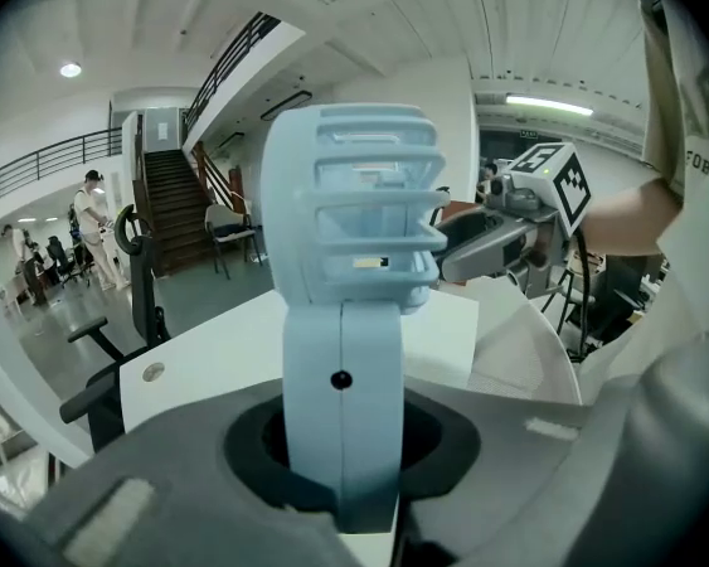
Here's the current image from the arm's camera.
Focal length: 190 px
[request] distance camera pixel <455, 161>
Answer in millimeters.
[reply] Roughly 1804 mm.
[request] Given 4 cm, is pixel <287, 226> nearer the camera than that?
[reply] No.
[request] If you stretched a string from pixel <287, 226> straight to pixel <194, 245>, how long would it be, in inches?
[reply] Best guess: 141.4 in.
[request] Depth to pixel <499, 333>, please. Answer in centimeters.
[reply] Around 148.9 cm.
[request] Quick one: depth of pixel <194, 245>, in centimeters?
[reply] 247.3 cm.
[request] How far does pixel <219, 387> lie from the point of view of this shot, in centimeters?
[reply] 27.5 cm or so.
